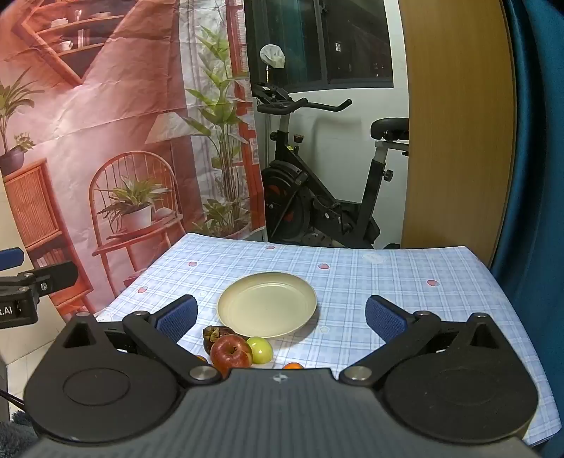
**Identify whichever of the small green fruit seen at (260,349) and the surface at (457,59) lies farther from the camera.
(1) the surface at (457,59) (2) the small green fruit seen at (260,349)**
1

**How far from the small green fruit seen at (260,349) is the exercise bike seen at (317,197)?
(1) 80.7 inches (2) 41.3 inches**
2

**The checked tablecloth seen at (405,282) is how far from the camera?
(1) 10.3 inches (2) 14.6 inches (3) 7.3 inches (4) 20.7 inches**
4

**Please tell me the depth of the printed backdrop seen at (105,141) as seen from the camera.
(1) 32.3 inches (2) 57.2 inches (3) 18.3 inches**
1

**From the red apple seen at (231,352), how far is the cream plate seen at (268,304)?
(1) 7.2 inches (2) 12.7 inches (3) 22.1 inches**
1

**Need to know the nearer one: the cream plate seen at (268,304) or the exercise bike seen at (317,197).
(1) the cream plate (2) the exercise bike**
1

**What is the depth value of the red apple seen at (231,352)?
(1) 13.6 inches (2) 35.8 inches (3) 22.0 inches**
1

